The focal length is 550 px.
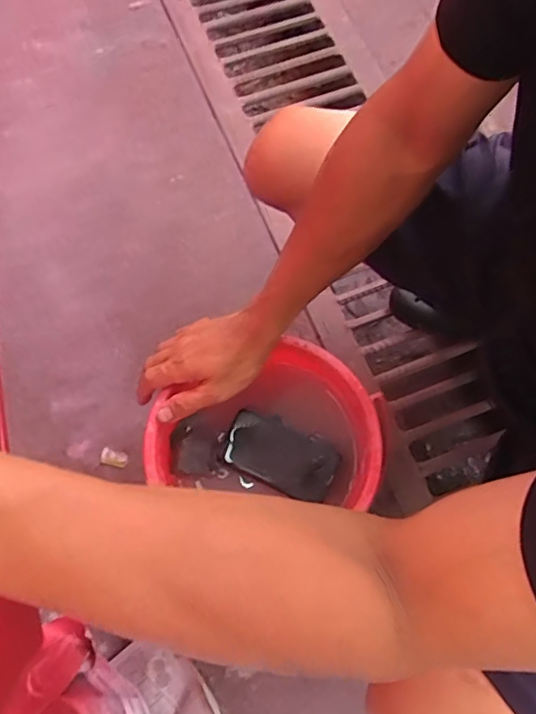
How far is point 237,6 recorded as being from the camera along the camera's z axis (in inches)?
43.32

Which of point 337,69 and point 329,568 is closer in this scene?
point 329,568

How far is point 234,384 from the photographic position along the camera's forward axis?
56.9 cm

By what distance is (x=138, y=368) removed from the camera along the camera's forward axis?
856 mm

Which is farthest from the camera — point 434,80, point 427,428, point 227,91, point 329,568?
point 227,91

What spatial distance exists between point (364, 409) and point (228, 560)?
0.381 metres

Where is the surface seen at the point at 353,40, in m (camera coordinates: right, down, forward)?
(0.164, -0.607, 1.062)

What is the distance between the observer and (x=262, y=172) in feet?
1.977

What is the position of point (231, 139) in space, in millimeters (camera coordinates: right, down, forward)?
(-65, -385, 980)

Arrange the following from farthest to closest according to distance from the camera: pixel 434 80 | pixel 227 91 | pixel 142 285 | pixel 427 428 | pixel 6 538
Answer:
pixel 227 91
pixel 142 285
pixel 427 428
pixel 434 80
pixel 6 538

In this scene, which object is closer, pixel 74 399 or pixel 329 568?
pixel 329 568

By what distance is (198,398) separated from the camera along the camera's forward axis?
0.570 metres

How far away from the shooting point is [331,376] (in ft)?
1.997

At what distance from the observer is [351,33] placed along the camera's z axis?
1.067 m

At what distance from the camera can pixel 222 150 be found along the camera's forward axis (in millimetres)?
972

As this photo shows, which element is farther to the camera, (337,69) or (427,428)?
(337,69)

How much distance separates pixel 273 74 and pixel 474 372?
2.181 ft

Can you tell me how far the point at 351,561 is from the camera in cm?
24.6

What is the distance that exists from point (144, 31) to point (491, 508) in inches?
44.91

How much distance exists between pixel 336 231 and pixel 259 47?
0.760 meters

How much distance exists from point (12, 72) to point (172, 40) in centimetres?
31.1

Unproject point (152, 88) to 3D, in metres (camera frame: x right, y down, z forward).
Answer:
(-0.214, -0.498, 1.026)

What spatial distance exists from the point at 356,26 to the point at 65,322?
31.17 inches
